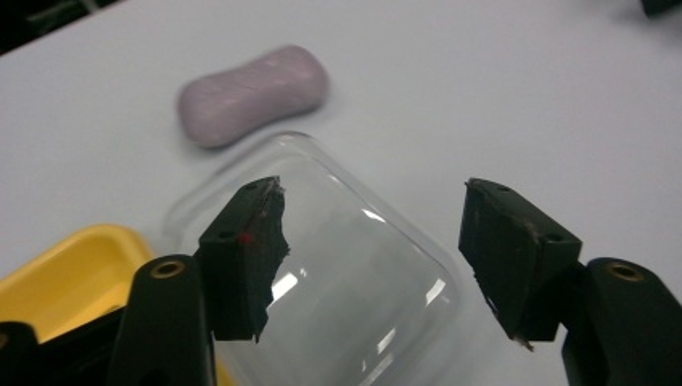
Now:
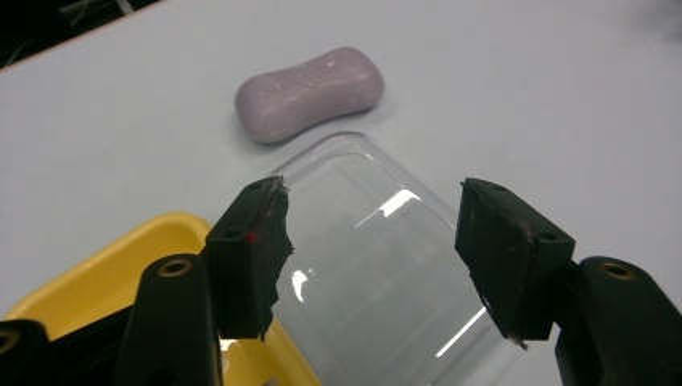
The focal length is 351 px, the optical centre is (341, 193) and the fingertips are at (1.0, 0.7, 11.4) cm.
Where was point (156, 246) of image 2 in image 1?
[83, 261]
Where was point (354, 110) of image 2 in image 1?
[298, 110]
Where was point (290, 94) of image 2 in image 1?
[230, 96]
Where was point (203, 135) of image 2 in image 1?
[145, 142]
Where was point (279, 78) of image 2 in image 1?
[218, 80]
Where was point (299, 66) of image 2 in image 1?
[240, 67]
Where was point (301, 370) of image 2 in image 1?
out of view
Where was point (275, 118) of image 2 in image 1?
[216, 122]
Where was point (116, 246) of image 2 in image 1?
[40, 261]
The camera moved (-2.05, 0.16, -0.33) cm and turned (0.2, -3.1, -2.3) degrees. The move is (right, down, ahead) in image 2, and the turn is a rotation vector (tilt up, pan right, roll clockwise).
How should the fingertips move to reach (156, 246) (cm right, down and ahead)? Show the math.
Same point in image 1: (83, 261)
Lens distortion: small
With the camera's turn undone = (83, 261) rotated by (-0.2, 3.1, 2.3) degrees = (109, 250)
Parallax in x = 109 - 156 = -47 px
Pixels from centre = 109 - 341 = -232 px
Depth = (focal length * move right - pixels from centre * move ahead) / parallax = (351 * (-2.05) - (-232) * (-0.33)) / (-47) = (-719.55 - 76.56) / (-47) = -796.11 / (-47) = 16.9 cm
Right of the camera = (x - centre x) * depth / focal length = (156 - 341) * 16.9 / 351 = -8.9 cm
Down from the camera = (y - centre y) * depth / focal length = (246 - 193) * 16.9 / 351 = 2.6 cm
From the fingertips = (right, down, depth) - fingertips = (-8.9, 2.6, 16.9) - (1.0, 0.7, 11.4) = (-9.9, 1.9, 5.5) cm
Between the fingers? no
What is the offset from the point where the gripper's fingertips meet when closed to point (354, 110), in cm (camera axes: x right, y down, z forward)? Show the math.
Same point in image 1: (298, 110)
Lens distortion: small
With the camera's turn undone = (298, 110) rotated by (-0.2, 3.1, 2.3) degrees = (321, 110)
Parallax in x = 321 - 354 = -33 px
Pixels from centre = 321 - 341 = -20 px
Depth = (focal length * move right - pixels from centre * move ahead) / parallax = (351 * (-2.05) - (-20) * (-0.33)) / (-33) = (-719.55 - 6.6) / (-33) = -726.15 / (-33) = 22.0 cm
Right of the camera = (x - centre x) * depth / focal length = (354 - 341) * 22.0 / 351 = 0.8 cm
Down from the camera = (y - centre y) * depth / focal length = (110 - 193) * 22.0 / 351 = -5.2 cm
From the fingertips = (right, down, depth) - fingertips = (0.8, -5.2, 22.0) - (1.0, 0.7, 11.4) = (-0.2, -5.9, 10.6) cm
Between the fingers? no
